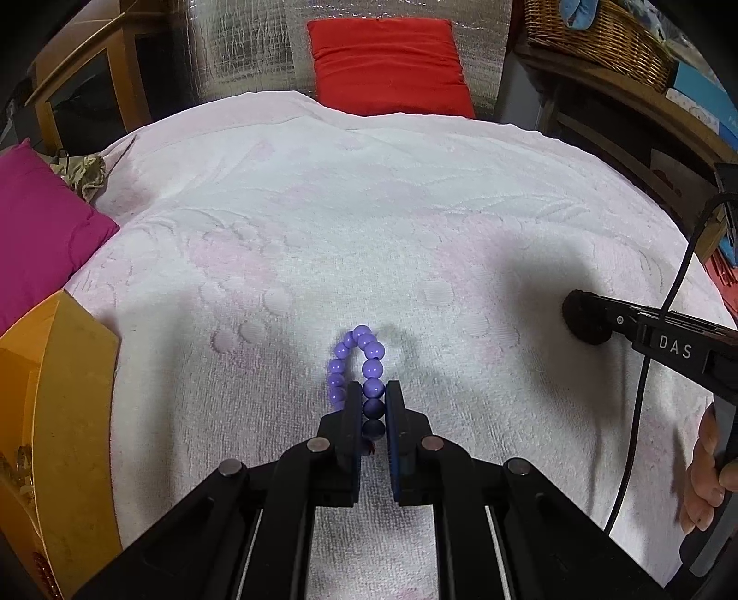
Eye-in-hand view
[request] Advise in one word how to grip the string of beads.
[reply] Gently
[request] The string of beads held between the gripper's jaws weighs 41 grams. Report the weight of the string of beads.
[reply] 41 grams
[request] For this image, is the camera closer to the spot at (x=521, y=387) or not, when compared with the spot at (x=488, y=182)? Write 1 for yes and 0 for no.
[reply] 1
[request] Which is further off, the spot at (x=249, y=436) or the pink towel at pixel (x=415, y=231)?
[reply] The pink towel at pixel (x=415, y=231).
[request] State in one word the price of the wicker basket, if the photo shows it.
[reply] Unknown
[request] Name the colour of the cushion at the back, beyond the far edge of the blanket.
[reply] The cushion at the back is red.
